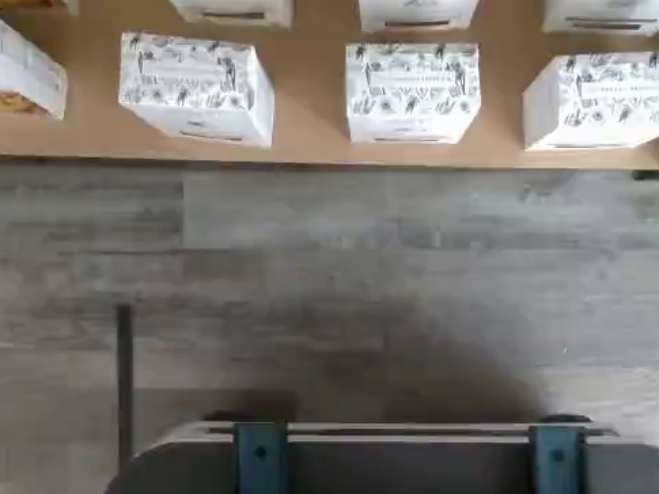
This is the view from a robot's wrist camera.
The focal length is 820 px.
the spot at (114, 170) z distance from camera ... 101.5cm
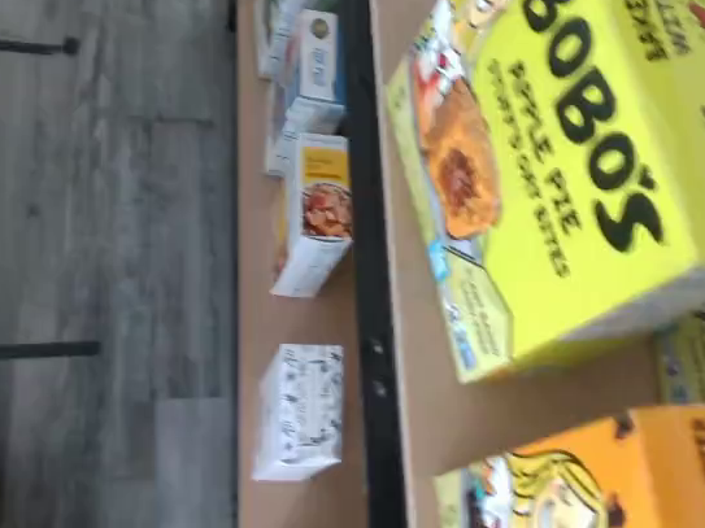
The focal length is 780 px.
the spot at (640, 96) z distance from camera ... 22.5cm
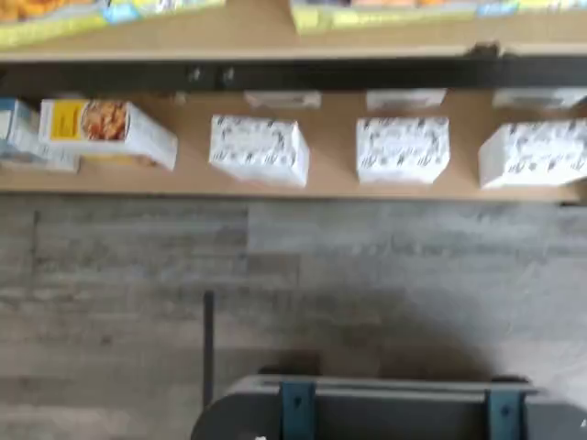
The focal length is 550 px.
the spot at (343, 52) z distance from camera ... 29.3cm
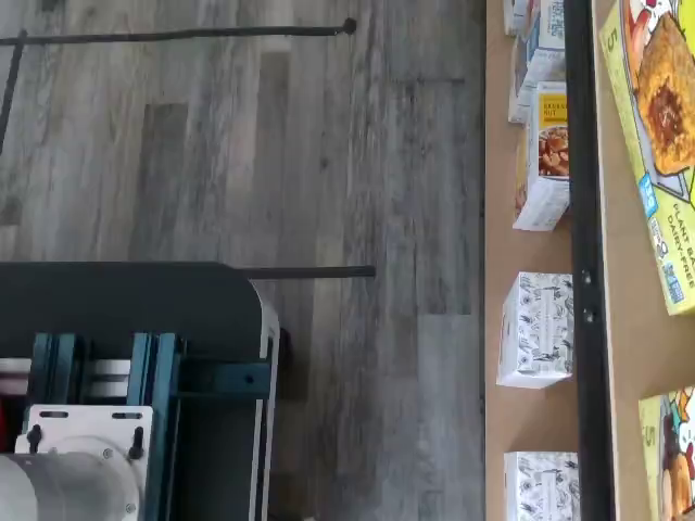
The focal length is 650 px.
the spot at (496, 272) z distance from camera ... 99.6cm
